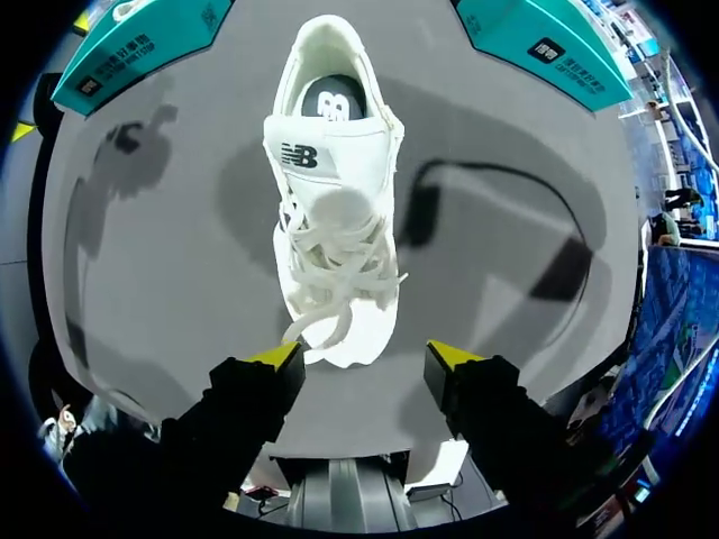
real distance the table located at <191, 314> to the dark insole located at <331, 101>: 273 millimeters
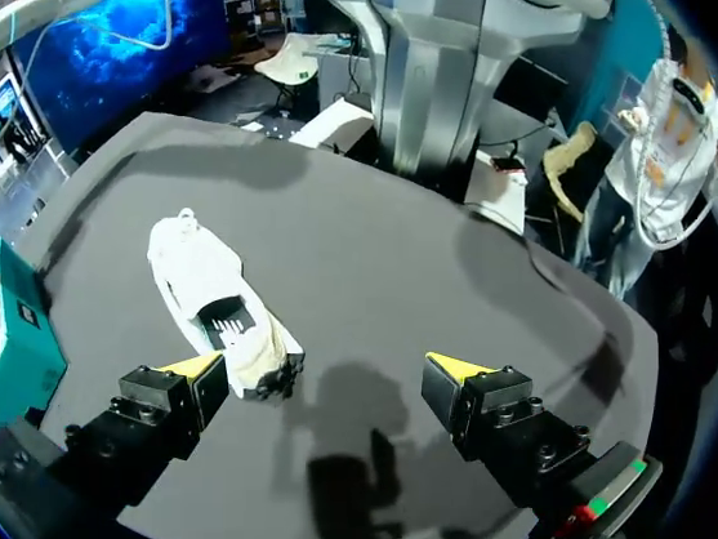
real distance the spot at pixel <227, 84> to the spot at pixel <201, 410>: 3448 millimeters
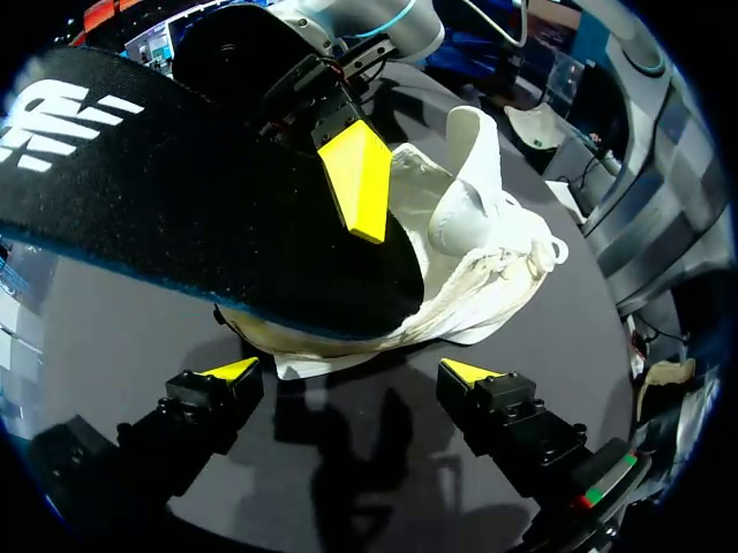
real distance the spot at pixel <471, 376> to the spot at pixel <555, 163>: 1257 millimeters
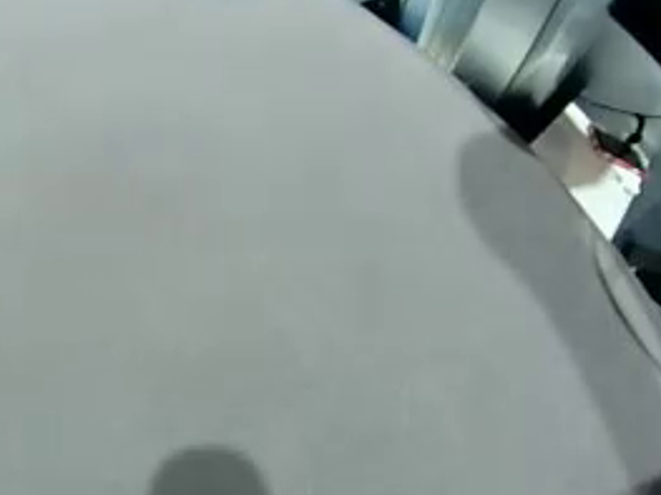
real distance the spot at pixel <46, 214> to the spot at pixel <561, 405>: 423 millimeters
